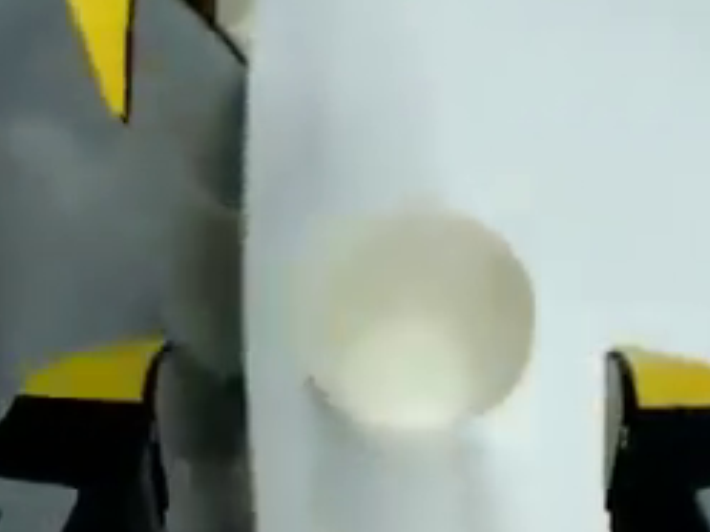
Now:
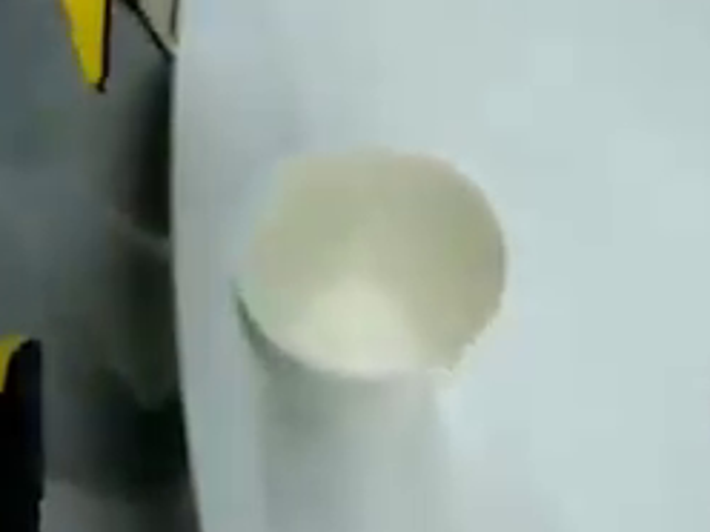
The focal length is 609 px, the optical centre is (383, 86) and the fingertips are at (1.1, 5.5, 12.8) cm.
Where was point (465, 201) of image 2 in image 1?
[494, 259]
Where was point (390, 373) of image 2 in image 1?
[427, 427]
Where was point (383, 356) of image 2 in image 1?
[422, 409]
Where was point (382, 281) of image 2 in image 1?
[416, 335]
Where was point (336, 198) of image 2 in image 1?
[377, 255]
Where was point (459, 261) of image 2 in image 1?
[489, 320]
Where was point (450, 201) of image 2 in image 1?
[481, 260]
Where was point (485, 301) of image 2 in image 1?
[514, 361]
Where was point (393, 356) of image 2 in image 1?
[431, 409]
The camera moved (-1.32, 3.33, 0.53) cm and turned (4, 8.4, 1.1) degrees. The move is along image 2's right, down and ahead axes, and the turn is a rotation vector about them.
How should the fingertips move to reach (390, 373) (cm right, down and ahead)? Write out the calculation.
In image 1: (427, 427)
Lens distortion: too large to triangulate
Depth ≈ 13.4 cm
Right of the camera ≈ 0.2 cm
Down from the camera ≈ 6.9 cm
From the fingertips = (right, down, depth) - fingertips = (0.2, 6.9, 13.4) - (1.1, 5.5, 12.8) = (-0.9, 1.4, 0.6) cm
Between the fingers? maybe
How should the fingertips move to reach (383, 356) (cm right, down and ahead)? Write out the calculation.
In image 1: (422, 409)
Lens distortion: too large to triangulate
Depth ≈ 13.9 cm
Right of the camera ≈ 0.0 cm
Down from the camera ≈ 6.6 cm
From the fingertips = (right, down, depth) - fingertips = (0.0, 6.6, 13.9) - (1.1, 5.5, 12.8) = (-1.1, 1.1, 1.1) cm
Between the fingers? maybe
